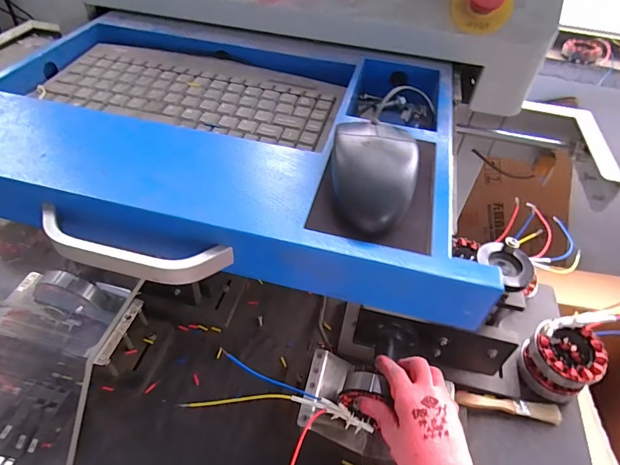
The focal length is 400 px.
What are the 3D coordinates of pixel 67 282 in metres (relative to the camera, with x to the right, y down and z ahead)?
(-0.310, 0.064, 0.506)

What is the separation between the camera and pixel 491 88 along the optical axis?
441 mm

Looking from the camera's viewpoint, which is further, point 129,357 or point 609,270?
point 609,270

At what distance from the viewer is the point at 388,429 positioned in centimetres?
39.3

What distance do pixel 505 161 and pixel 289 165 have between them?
0.358m

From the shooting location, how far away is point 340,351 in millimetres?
577

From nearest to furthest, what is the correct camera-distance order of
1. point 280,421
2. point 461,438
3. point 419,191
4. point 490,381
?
point 419,191
point 461,438
point 280,421
point 490,381

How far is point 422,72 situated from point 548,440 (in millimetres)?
495

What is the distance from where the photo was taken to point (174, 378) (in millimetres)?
552

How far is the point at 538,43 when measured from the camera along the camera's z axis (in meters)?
0.408

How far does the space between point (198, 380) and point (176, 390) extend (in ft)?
0.103

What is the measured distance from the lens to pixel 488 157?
1.817 ft

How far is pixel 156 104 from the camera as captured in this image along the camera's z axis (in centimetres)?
38.1

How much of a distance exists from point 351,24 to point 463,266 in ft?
1.028

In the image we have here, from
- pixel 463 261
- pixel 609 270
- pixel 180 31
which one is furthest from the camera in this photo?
pixel 609 270

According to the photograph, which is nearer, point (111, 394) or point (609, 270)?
point (111, 394)

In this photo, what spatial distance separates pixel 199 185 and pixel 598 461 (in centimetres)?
103.5

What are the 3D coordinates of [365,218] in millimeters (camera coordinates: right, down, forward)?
(35, -9, 255)

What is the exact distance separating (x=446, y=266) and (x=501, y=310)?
297 mm

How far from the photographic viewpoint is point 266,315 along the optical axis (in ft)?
2.054

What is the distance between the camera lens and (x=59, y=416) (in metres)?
0.499

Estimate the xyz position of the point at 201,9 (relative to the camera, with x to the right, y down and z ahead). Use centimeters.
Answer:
(-12.3, -25.4, 45.2)

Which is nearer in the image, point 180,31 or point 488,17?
point 488,17
